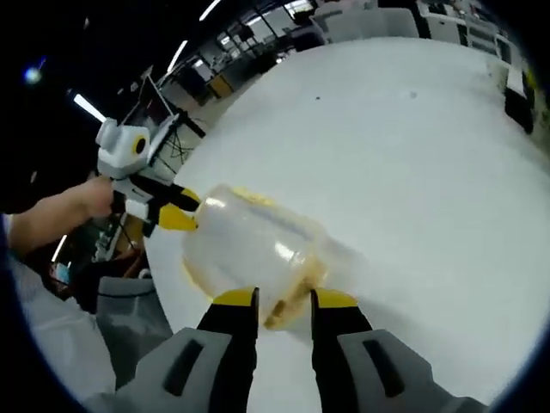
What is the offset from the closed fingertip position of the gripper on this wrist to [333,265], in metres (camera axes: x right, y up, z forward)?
(0.040, -0.003, 0.051)

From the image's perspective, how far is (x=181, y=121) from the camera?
681 millimetres

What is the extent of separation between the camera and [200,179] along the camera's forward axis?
45.2 cm

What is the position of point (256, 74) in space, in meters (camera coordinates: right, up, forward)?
(-0.742, 3.738, 4.016)

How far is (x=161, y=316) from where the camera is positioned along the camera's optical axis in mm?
320

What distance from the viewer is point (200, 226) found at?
0.652 ft

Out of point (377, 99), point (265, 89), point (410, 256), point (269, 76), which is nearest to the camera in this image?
point (410, 256)

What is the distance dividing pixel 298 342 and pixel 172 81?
6.520 m

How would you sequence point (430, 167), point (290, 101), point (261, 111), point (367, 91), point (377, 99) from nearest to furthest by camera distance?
point (430, 167) → point (377, 99) → point (367, 91) → point (290, 101) → point (261, 111)

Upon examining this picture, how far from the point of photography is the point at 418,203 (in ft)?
0.509

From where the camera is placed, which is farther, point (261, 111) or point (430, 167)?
point (261, 111)

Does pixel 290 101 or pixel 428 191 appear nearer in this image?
pixel 428 191

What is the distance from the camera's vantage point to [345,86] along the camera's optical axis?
1.066 feet

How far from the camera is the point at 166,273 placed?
34.8 cm

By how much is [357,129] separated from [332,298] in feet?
0.818

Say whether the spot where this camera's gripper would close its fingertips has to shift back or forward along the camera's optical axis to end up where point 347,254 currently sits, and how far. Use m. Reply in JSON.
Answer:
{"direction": "forward", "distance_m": 0.049}

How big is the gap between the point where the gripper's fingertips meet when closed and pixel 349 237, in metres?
0.085

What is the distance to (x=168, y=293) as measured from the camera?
0.309m

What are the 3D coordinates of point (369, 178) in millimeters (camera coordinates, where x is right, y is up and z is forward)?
(104, 37, 202)

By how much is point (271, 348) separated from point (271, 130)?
394 millimetres

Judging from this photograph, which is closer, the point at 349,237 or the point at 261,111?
the point at 349,237

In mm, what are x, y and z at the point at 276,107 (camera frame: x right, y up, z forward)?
(-18, 267, 429)

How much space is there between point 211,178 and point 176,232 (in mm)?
164

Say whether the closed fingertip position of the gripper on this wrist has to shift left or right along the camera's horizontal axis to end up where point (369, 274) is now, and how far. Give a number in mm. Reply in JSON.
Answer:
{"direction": "right", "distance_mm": 72}

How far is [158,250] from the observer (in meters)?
0.422

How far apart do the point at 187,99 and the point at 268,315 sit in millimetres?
6215

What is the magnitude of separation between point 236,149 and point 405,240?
39.6 cm
